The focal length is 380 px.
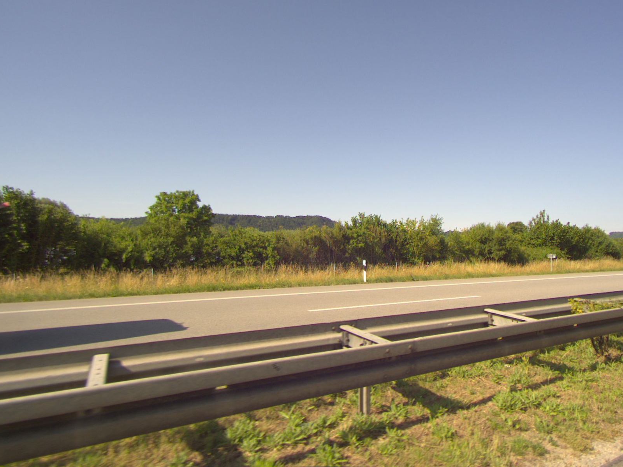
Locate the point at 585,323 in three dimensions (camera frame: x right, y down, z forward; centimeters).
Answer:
(319, 101, 430)

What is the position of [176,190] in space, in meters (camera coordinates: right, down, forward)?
(-22.23, -6.93, 64.79)

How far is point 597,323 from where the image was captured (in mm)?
4350

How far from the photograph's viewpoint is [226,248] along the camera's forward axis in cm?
2532

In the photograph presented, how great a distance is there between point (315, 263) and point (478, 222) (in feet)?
60.3

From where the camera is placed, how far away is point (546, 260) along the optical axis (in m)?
33.2

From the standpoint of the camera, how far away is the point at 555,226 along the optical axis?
40.6 metres

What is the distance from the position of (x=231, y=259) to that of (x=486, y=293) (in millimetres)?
17414

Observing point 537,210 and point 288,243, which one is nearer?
point 288,243

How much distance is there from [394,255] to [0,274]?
2942cm

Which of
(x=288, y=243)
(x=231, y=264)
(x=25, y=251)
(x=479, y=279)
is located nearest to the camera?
(x=25, y=251)

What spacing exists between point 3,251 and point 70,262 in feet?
2.54

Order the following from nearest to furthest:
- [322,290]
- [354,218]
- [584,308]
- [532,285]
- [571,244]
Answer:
[584,308] < [322,290] < [532,285] < [354,218] < [571,244]

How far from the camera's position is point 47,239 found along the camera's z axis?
5648 mm

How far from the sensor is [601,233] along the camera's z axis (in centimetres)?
4596

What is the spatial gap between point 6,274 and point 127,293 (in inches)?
59.8

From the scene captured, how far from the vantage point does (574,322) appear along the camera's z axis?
13.7ft

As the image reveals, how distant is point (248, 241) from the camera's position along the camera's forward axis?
2601 centimetres

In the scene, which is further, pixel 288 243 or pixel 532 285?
pixel 288 243

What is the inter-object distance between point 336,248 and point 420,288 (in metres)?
16.4

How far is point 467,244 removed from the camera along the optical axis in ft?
116

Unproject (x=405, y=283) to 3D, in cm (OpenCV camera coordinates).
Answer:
(381, 193, 1524)

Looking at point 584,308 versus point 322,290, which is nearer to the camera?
point 584,308
